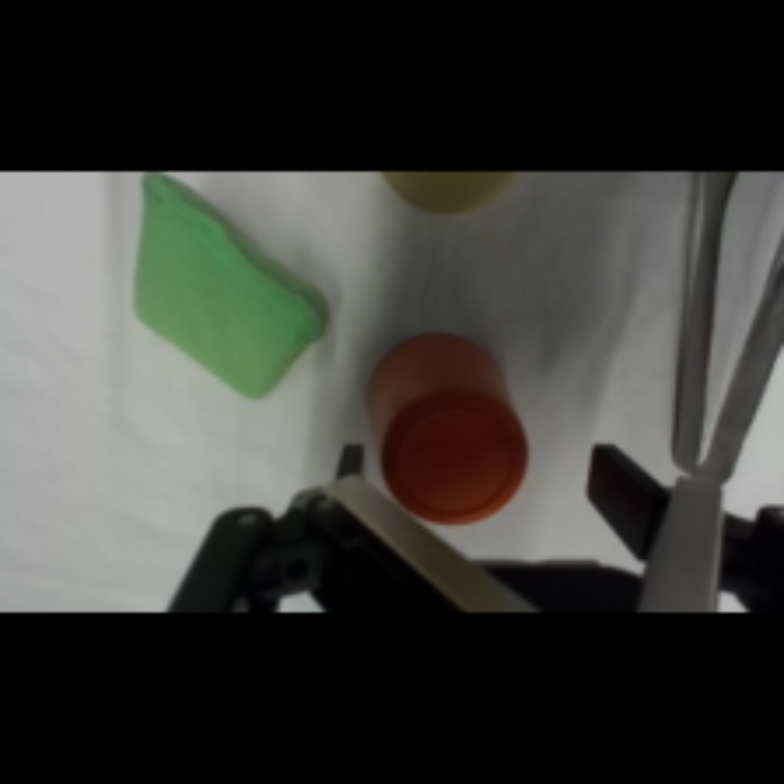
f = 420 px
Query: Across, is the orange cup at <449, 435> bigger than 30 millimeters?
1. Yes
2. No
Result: 1.
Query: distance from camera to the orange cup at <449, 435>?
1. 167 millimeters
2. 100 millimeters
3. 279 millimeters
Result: 1.
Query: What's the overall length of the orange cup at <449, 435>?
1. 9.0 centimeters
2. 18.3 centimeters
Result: 1.
